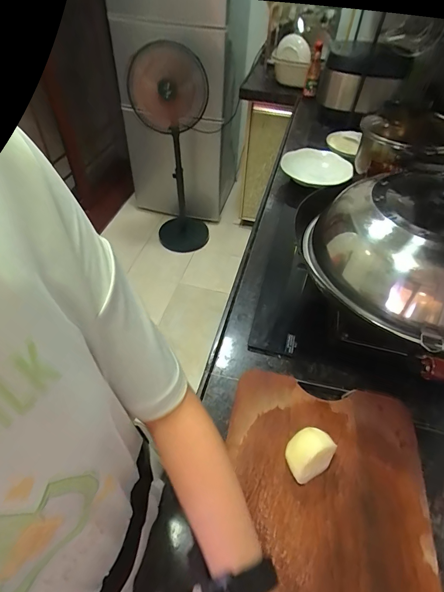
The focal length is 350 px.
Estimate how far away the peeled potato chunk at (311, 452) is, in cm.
47.3
